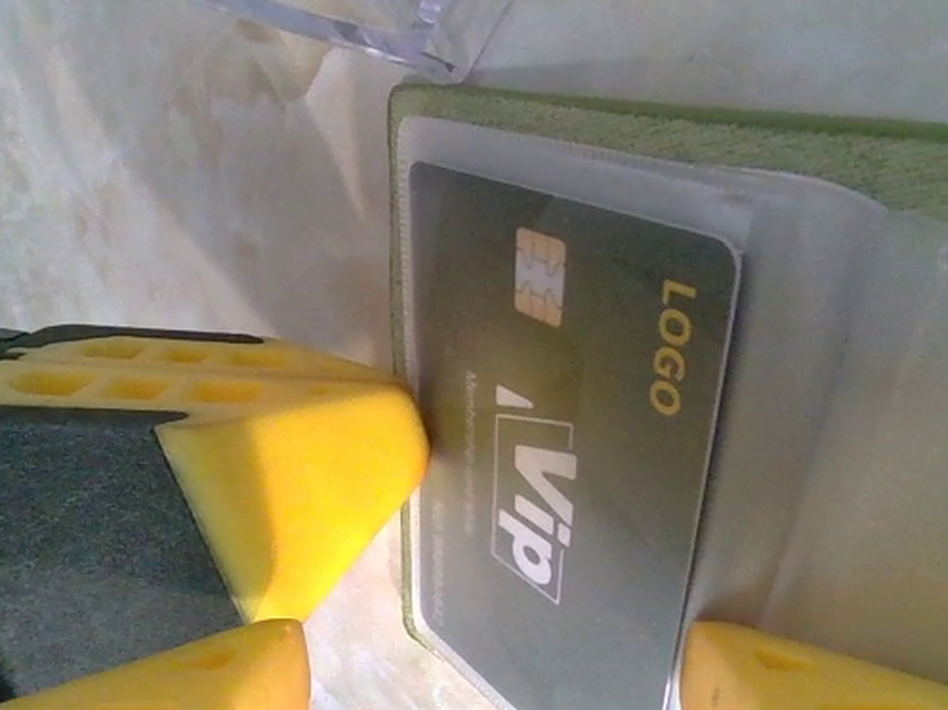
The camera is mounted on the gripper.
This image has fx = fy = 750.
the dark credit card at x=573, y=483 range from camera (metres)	0.098
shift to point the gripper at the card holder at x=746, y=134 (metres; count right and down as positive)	[+0.025, -0.061]
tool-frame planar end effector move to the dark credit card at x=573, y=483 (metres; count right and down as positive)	[+0.009, -0.017]
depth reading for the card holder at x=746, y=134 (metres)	0.076
